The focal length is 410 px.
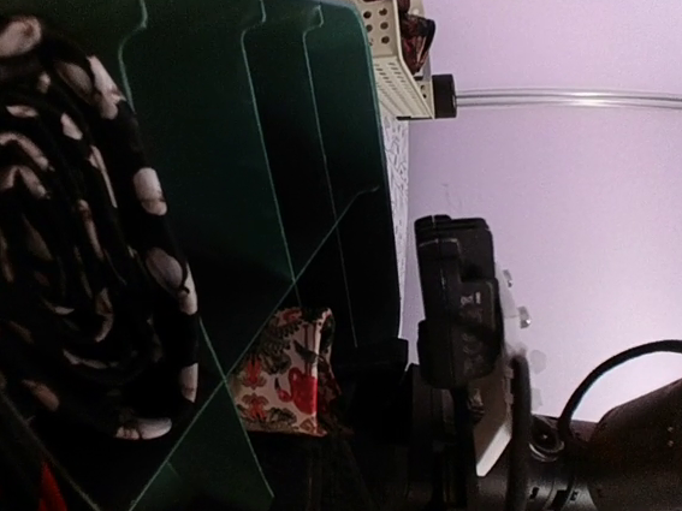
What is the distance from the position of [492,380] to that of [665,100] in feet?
3.257

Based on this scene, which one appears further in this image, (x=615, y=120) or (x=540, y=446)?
(x=615, y=120)

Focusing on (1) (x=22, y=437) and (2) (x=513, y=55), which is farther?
(2) (x=513, y=55)

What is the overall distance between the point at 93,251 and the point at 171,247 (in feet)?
0.072

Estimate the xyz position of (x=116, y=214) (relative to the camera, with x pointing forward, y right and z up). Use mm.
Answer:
(92, -57, 10)

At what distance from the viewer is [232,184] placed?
6.10 inches

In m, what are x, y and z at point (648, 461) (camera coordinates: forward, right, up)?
(0.106, 0.110, -0.073)

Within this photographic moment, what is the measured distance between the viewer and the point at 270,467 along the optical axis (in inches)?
5.66

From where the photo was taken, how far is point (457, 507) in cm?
11.8

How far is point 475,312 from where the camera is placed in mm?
115

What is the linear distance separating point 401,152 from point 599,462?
2.274 feet

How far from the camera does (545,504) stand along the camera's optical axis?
0.469ft

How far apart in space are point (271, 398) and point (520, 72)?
0.858 m

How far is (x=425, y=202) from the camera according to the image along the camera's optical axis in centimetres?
87.8

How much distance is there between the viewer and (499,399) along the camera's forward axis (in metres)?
0.132

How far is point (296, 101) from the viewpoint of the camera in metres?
0.189

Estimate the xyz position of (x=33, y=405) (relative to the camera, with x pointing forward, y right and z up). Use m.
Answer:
(0.065, -0.064, -0.032)

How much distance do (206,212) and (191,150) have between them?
0.086ft

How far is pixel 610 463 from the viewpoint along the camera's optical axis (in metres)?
0.124

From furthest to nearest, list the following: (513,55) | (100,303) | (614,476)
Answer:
1. (513,55)
2. (614,476)
3. (100,303)

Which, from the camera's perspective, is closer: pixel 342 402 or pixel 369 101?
pixel 342 402

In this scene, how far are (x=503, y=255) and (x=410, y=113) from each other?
392 millimetres

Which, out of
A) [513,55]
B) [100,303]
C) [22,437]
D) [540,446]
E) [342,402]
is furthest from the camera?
[513,55]
